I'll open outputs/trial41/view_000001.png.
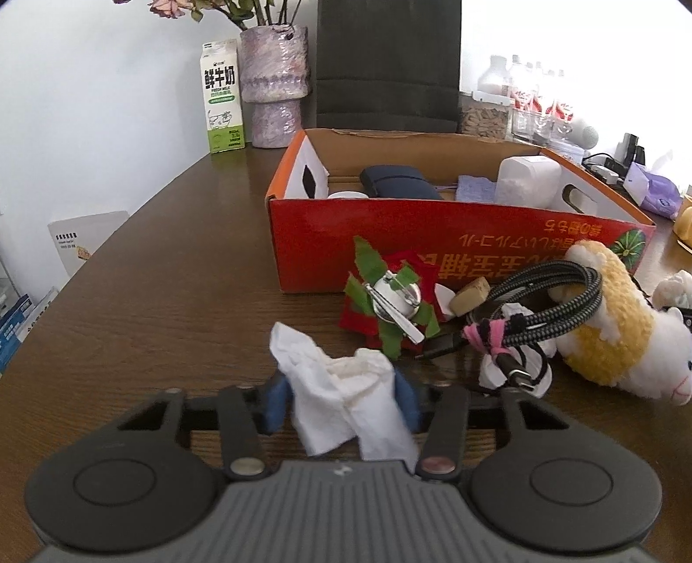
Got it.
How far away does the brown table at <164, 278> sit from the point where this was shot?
Roughly 9.8 inches.

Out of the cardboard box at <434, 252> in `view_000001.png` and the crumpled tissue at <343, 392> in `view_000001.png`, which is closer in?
The crumpled tissue.

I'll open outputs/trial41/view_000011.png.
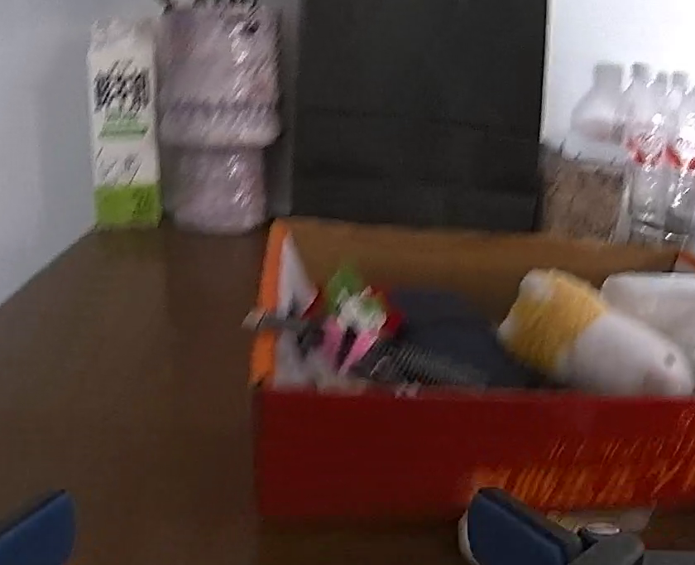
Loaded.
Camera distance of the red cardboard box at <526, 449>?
Roughly 9.4 inches.

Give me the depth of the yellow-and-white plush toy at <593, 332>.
Roughly 12.9 inches.

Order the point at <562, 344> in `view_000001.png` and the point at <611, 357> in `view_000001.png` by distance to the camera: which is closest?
The point at <611, 357> in `view_000001.png`.

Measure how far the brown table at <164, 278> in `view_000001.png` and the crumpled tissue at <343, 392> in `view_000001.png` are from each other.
Roughly 8.1 inches.

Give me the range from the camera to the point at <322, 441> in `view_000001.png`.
Roughly 4.9 inches.

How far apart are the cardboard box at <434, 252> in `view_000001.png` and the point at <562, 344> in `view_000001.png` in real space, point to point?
Roughly 4.0 inches.

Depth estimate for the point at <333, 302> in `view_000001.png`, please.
Roughly 8.8 inches.

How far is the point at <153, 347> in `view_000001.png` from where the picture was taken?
Roughly 7.4 inches.

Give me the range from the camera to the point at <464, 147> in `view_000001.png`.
Roughly 14.8 inches.

